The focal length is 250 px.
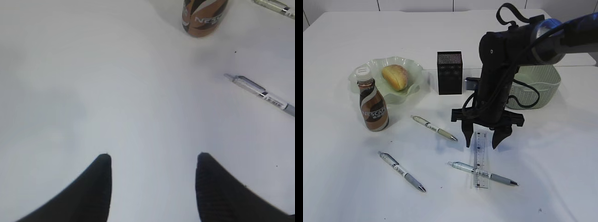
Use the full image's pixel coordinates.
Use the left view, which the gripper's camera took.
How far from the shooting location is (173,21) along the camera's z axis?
1.294 ft

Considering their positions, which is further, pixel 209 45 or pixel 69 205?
pixel 209 45

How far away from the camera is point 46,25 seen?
0.409 metres

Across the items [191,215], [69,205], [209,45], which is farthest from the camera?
[209,45]

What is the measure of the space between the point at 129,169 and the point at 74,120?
0.371 feet

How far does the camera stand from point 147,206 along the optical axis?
366mm

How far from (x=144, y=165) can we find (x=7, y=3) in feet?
1.154

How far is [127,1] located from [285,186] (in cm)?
36.9

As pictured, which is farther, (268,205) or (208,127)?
(208,127)

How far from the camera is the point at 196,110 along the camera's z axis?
0.376 m

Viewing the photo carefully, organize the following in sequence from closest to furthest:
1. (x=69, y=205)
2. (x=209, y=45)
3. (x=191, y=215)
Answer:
(x=69, y=205)
(x=191, y=215)
(x=209, y=45)

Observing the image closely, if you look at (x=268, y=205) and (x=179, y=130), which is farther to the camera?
(x=179, y=130)

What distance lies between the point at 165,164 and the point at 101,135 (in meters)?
0.106

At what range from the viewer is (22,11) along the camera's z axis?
1.359 ft

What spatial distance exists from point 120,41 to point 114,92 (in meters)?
0.083

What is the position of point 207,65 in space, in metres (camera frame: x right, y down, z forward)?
(0.093, -0.071, 0.383)

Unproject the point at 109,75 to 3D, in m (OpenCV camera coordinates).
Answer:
(-0.060, -0.055, 0.392)

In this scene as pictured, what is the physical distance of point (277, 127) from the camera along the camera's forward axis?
0.366 m

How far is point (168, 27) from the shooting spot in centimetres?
39.4

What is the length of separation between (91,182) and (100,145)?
0.972 ft

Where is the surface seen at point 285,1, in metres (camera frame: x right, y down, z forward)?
(0.215, -0.171, 0.386)

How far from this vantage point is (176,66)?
0.386m

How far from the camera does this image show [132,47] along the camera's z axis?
1.293 ft
